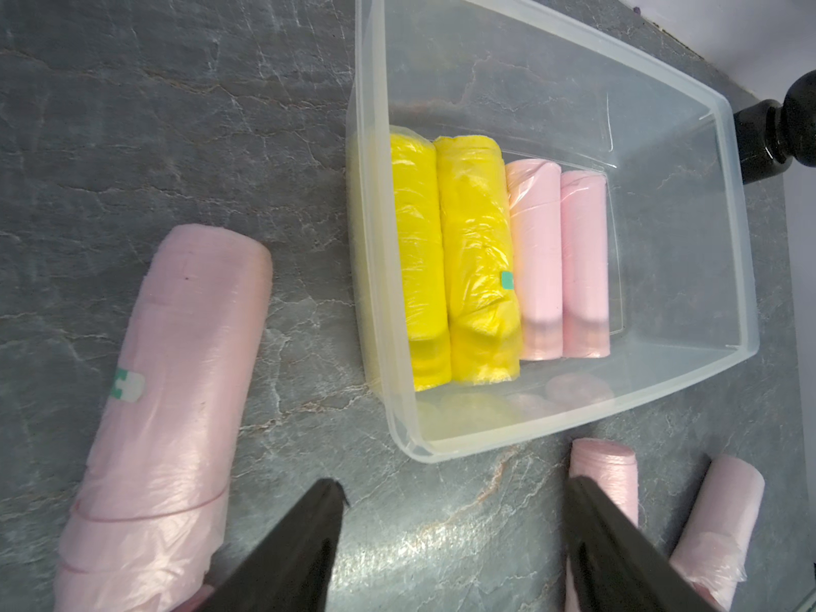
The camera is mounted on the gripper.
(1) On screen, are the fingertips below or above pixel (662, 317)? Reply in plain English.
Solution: The fingertips appear below pixel (662, 317) in the frame.
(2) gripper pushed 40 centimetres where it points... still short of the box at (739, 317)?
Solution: No
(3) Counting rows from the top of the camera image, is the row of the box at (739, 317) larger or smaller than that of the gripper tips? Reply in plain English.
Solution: The row number is smaller for the box at (739, 317).
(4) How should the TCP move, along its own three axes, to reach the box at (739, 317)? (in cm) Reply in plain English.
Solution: Measured from the fingertips in the gripper's own frame, the box at (739, 317) lies 24 centimetres to the right, 5 centimetres down and 18 centimetres forward.
